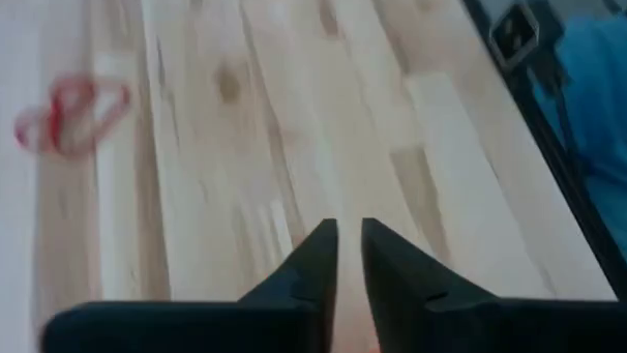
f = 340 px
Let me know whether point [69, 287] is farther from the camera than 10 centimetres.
Yes

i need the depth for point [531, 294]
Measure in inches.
Roughly 9.5 inches.

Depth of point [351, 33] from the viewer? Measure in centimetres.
It's roughly 31.8 centimetres from the lens.

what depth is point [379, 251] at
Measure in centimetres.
The depth is 8.1 centimetres.

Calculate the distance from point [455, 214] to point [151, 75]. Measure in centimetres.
That's roughly 27.9 centimetres.

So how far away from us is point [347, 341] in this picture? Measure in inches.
Depth: 8.9 inches.

